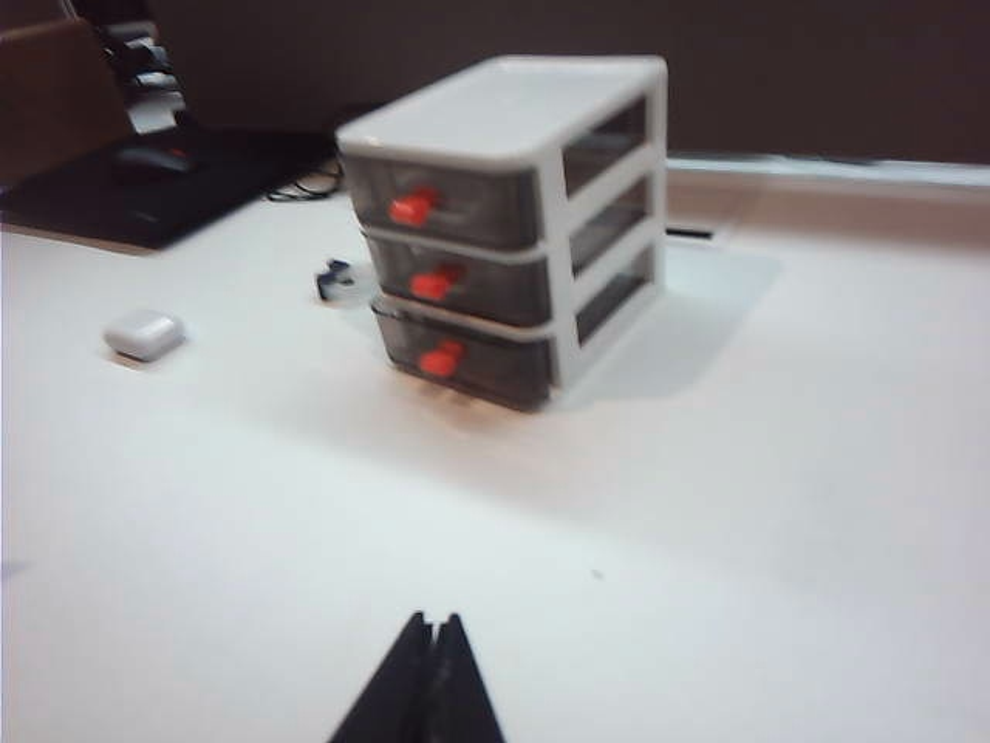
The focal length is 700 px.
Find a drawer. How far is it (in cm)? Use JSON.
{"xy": [503, 293], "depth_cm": 36.9}
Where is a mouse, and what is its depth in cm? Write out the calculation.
Pixel: (139, 163)
Endpoints: (113, 164), (197, 164)
Size in the image = 197 - 113 = 84 px
Real size ≈ 9.6 cm
Distance = focal length × real size / size in the image = 700 × 9.6 / 84 = 80.0 cm
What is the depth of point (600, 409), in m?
0.41
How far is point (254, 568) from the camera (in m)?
0.35
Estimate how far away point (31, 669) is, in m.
0.32
